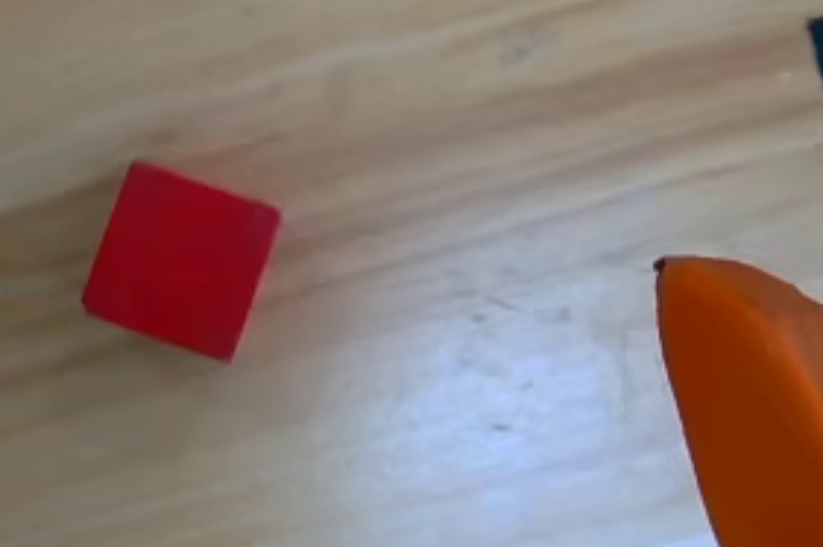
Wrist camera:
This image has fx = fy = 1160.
The red cube seen at x=183, y=253 has a width of 40 mm.
